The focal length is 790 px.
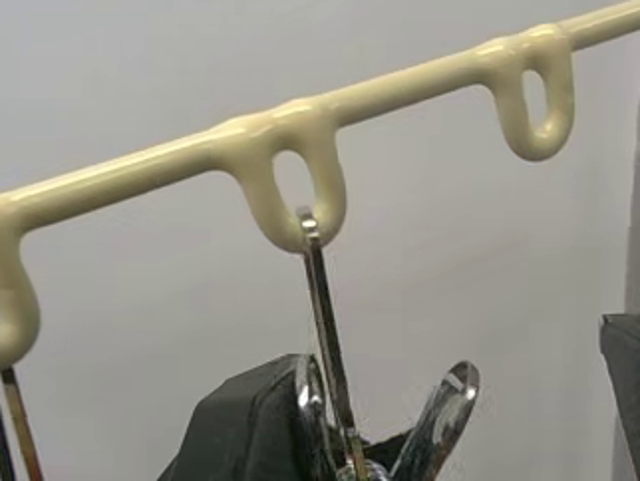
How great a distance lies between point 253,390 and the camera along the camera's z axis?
3.70 inches

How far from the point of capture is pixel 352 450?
9.1 cm

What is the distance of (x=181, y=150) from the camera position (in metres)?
0.114

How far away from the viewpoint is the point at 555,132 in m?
0.160

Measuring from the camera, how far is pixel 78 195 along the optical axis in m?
0.114

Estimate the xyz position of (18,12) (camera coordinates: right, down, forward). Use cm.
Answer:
(-25.1, -19.0, 70.7)

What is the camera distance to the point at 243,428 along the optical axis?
0.277 ft

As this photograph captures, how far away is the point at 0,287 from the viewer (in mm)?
117

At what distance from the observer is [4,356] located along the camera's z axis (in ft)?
0.400

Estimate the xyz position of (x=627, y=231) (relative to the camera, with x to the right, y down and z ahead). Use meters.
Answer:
(0.375, -0.013, 0.929)

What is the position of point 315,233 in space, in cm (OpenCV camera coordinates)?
(0.0, -0.1, 11.2)

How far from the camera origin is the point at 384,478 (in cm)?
8.6
